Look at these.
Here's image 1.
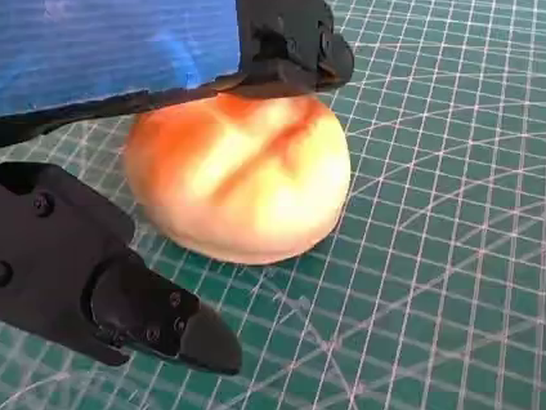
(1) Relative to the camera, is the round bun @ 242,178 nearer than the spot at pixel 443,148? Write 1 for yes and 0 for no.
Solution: 1
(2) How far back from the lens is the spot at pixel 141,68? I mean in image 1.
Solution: It's 7 centimeters away.
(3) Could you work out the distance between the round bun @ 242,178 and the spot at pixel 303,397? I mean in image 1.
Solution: About 7 centimeters apart.
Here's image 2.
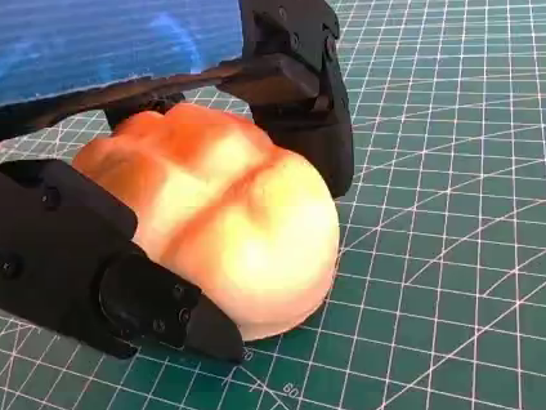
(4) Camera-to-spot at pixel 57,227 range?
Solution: 8 centimeters, roughly.
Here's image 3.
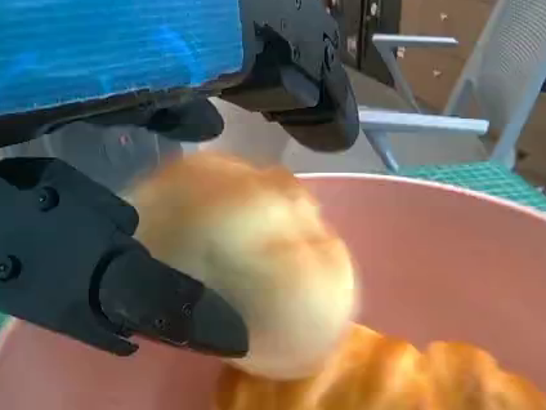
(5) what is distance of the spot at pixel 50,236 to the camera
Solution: I'd estimate 8 centimeters.
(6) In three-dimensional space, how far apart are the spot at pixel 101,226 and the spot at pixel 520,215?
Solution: About 16 centimeters.
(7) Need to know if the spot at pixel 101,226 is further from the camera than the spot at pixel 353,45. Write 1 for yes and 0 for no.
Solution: 0
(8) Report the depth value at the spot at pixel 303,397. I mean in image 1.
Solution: I'd estimate 15 centimeters.
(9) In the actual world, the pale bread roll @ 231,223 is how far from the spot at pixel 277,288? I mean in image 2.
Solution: Close to 2 centimeters.
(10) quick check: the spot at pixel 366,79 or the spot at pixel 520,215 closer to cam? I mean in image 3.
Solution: The spot at pixel 520,215 is nearer.
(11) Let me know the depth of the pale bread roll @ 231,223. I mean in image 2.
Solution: Estimated at 12 centimeters.
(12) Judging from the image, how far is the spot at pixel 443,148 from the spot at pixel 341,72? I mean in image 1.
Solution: roughly 8 centimeters
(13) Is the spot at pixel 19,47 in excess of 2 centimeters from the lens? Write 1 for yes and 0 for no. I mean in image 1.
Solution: 1
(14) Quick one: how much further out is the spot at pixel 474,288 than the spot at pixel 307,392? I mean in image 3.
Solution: By about 4 centimeters.
